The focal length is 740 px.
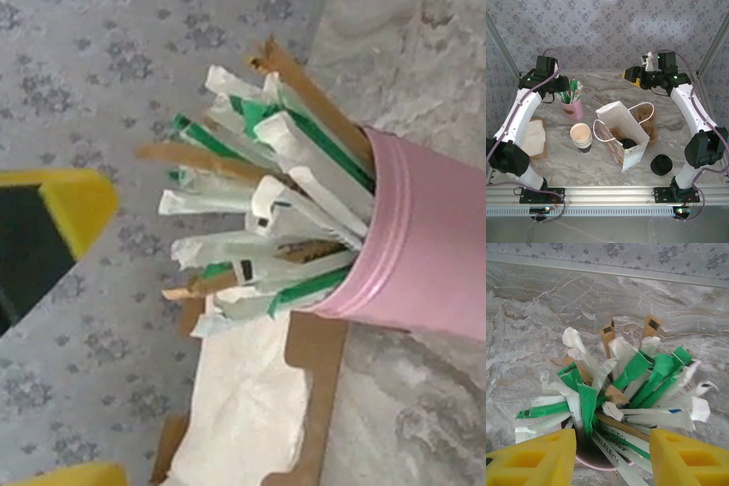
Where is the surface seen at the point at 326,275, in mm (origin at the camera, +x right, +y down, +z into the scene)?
(41, 16, 352)

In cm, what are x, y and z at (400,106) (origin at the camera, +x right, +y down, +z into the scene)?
(13.4, -11.7, 61.3)

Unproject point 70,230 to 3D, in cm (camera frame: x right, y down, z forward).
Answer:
(-6.9, -0.6, 32.1)

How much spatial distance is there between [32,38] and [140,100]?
0.115 m

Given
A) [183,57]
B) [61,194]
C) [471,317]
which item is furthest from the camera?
[183,57]

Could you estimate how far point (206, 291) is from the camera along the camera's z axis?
323mm

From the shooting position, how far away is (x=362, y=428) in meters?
0.566

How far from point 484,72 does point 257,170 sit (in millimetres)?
243

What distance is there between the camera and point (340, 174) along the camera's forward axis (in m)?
0.332

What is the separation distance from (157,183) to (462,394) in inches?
16.98

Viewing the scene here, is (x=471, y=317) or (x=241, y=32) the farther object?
(x=241, y=32)

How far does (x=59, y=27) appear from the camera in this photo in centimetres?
73.0

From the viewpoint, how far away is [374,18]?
679mm

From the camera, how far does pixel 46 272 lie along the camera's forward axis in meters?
0.321

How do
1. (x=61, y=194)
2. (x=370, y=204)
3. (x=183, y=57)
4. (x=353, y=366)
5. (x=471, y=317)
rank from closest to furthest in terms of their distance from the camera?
(x=61, y=194)
(x=370, y=204)
(x=471, y=317)
(x=353, y=366)
(x=183, y=57)

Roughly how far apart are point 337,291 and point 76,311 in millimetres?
483

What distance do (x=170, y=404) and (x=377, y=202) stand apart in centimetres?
57.0

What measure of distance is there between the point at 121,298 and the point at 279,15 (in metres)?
0.353

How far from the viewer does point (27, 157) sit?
2.441 ft

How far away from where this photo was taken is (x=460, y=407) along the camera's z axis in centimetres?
48.0

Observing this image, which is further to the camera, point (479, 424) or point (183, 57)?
point (183, 57)

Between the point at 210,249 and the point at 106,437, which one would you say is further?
the point at 106,437

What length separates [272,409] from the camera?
24.65 inches
